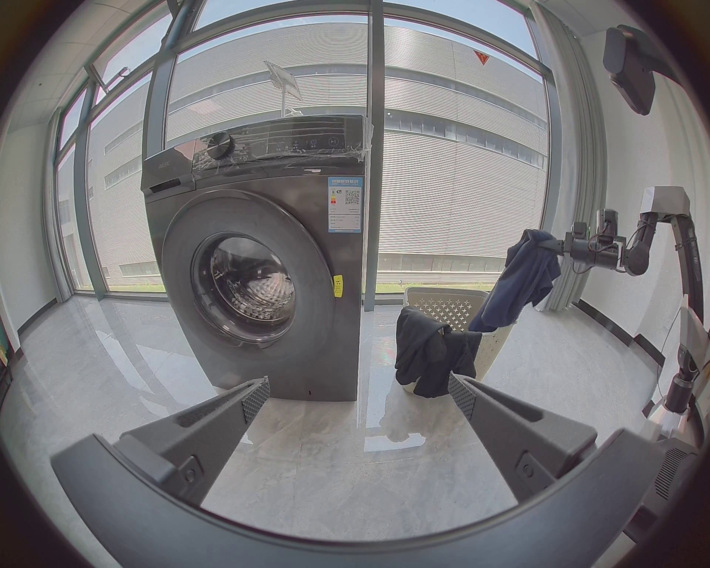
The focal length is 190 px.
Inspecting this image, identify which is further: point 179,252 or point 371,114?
point 371,114

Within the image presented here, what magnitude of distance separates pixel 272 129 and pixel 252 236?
22.1 cm

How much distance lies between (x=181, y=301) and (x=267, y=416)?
0.482m

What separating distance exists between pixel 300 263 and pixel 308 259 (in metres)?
0.022

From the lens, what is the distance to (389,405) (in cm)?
63.3

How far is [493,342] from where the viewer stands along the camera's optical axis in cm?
54.3

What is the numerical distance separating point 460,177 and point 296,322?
1.279 meters

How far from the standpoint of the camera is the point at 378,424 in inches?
22.23

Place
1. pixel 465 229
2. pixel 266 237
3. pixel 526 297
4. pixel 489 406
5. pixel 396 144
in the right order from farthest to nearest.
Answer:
pixel 465 229
pixel 396 144
pixel 526 297
pixel 266 237
pixel 489 406

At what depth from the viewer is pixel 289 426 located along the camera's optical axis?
0.542m

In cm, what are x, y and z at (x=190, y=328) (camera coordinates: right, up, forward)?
(-48.2, -13.3, 45.6)

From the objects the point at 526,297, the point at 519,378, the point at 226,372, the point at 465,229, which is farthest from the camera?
the point at 465,229

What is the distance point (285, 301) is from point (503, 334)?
0.694 meters

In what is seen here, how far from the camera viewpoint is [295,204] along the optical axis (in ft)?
1.176

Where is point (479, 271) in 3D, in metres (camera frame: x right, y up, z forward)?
(0.981, 0.091, 1.345)

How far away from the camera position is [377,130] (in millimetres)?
805

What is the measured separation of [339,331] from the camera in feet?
1.608

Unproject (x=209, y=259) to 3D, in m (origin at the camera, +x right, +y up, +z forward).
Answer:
(-0.382, 0.063, 0.433)

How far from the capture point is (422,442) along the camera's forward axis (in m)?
0.494

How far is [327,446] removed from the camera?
1.606 ft

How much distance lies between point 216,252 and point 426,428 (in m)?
0.846

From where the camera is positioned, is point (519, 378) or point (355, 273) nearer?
point (355, 273)

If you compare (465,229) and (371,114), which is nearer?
(371,114)
